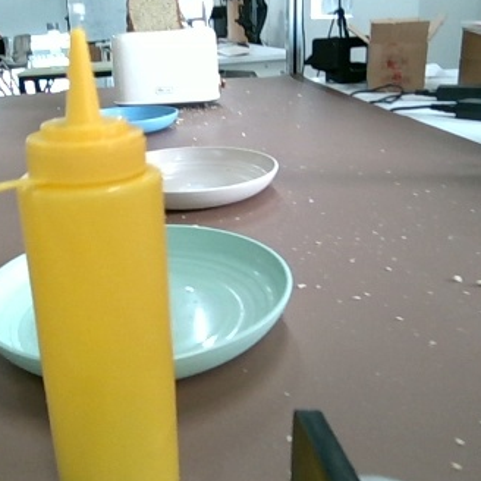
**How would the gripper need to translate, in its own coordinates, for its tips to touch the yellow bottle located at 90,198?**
left 1.3 cm; up 6.4 cm; forward 1.2 cm

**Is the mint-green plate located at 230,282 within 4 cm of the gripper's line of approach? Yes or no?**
no

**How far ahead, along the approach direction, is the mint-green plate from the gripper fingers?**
22.5 cm

